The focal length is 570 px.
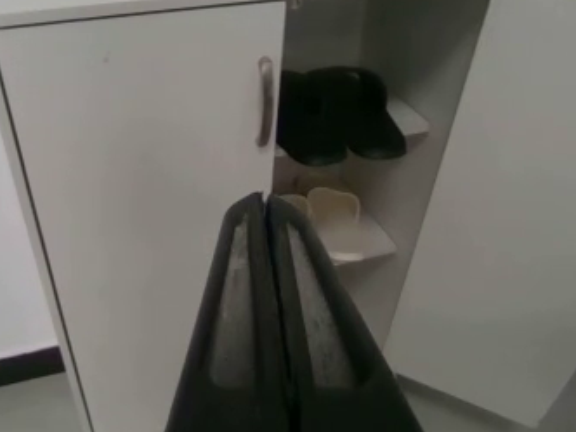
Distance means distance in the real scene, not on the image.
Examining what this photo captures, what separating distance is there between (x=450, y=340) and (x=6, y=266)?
2.115ft

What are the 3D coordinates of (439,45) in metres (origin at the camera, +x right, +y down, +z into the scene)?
(0.161, -0.183, 0.644)

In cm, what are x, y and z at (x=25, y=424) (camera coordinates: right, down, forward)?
(-43.7, 34.6, 87.9)

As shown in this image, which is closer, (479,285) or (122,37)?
(122,37)

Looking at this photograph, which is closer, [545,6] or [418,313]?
[545,6]

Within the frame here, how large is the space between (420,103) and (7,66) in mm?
471

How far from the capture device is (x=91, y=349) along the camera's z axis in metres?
0.60

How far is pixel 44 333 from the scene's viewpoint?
35.38 inches

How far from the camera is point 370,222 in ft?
2.77

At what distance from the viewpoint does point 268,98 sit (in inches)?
19.57

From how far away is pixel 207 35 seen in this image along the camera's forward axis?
445mm

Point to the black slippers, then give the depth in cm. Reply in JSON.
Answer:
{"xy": [344, 113], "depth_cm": 67.2}

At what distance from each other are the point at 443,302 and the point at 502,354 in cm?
10.9

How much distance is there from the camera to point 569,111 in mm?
586

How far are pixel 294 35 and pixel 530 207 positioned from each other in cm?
36.2

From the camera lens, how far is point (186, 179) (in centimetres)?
51.7

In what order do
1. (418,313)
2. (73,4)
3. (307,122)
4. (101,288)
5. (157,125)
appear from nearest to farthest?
(73,4) → (157,125) → (101,288) → (307,122) → (418,313)

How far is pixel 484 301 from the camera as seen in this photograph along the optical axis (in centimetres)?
74.4
